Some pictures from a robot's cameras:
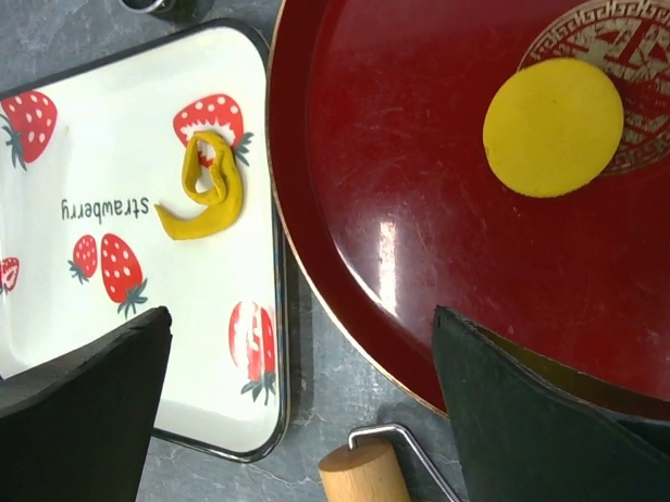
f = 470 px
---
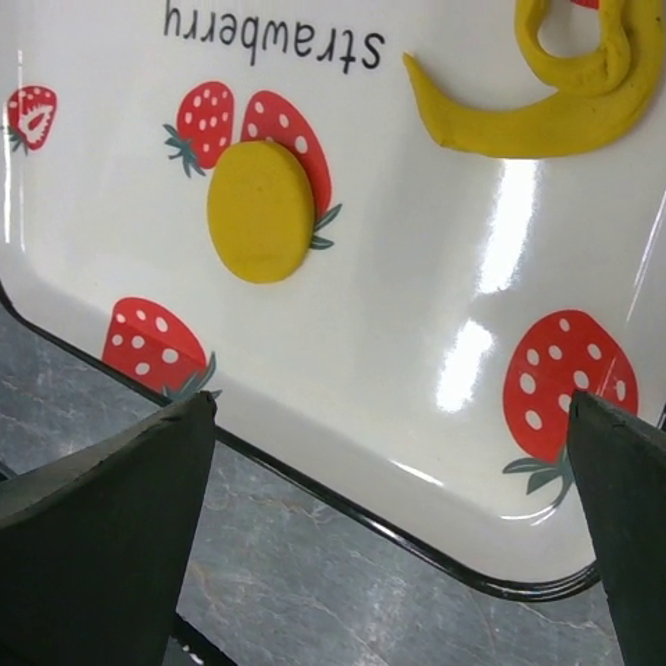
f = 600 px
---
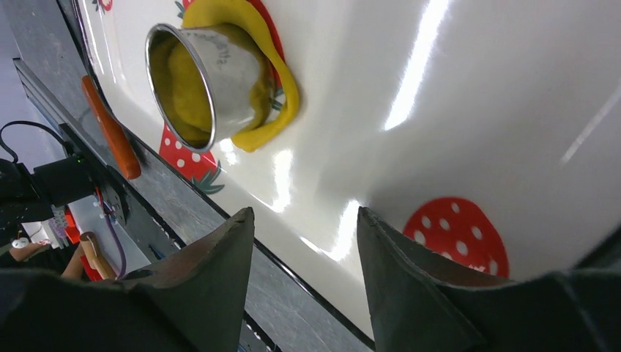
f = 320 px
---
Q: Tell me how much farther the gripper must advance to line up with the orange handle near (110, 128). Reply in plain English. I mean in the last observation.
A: The orange handle near (110, 128) lies ahead of the gripper tips, along the gripper axis, by 0.158 meters.
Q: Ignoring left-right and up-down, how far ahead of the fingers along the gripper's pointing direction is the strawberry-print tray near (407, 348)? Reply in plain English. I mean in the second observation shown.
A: Along the tool axis, the strawberry-print tray near (407, 348) sits beyond the tool tip by 0.051 meters.
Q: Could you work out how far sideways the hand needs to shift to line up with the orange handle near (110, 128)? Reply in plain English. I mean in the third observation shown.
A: The TCP must translate sideways to align with the orange handle near (110, 128), by 0.200 meters left.
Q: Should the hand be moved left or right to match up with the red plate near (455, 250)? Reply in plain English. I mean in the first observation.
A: Measured against the claw, the red plate near (455, 250) lies right.
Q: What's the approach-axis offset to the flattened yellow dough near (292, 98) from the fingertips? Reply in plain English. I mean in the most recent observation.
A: Looking down the gripper's axis, the fingertips are behind the flattened yellow dough near (292, 98) by 0.041 meters.
